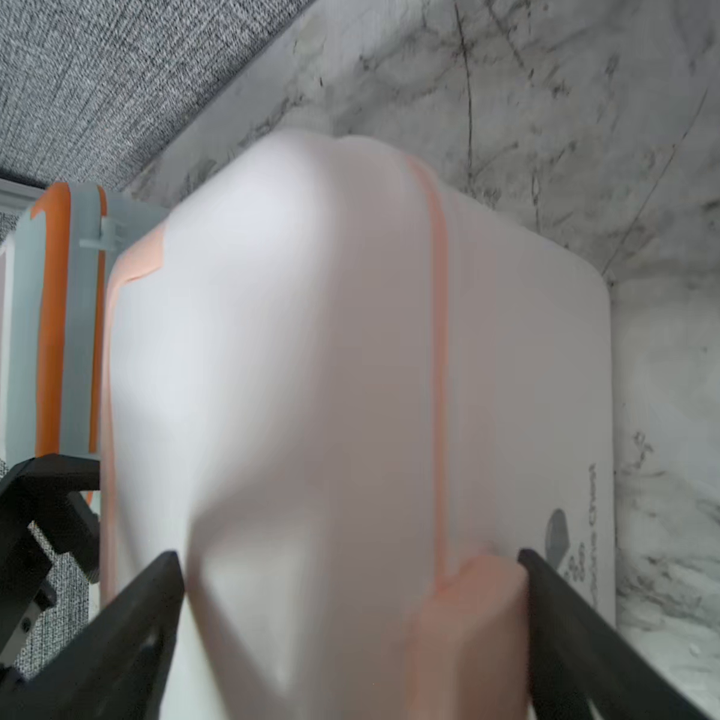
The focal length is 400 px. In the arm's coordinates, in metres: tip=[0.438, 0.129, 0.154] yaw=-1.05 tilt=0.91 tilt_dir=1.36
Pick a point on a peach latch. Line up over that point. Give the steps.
Peach latch: at (471, 599)
Going straight down, the gripper lands at: (349, 579)
Error right in the image ~ 0.029 m
Error up in the image ~ 0.005 m, ignoring height (the point only appears below the landing spot because of the viewpoint)
Image right, in the arm's axes = (cos(yaw), sin(yaw)) = (cos(-1.05), sin(-1.05)) = (0.498, -0.867)
Image up, in the arm's axes = (-sin(yaw), cos(yaw)) = (0.867, 0.498)
Move = error right * image right + error up * image up = 0.029 * (0.498, -0.867) + 0.005 * (0.867, 0.498) = (0.019, -0.023) m
Target = tip + move = (0.438, 0.129) + (0.019, -0.023) = (0.457, 0.106) m
Length of the move = sqrt(0.019**2 + (-0.023)**2) = 0.030 m
Lined up to begin with (within 0.02 m)? 0.030 >= 0.02, so no
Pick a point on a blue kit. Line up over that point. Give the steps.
Blue kit: at (53, 324)
Going straight down, the gripper lands at: (349, 579)
Error right in the image ~ -0.252 m
Error up in the image ~ 0.080 m
Image right, in the arm's axes = (cos(yaw), sin(yaw)) = (cos(-1.05), sin(-1.05)) = (0.498, -0.867)
Image up, in the arm's axes = (-sin(yaw), cos(yaw)) = (0.867, 0.498)
Move = error right * image right + error up * image up = -0.252 * (0.498, -0.867) + 0.080 * (0.867, 0.498) = (-0.056, 0.258) m
Target = tip + move = (0.438, 0.129) + (-0.056, 0.258) = (0.382, 0.387) m
Length of the move = sqrt((-0.056)**2 + 0.258**2) = 0.264 m
Lined up to begin with (within 0.02 m)? 0.264 >= 0.02, so no
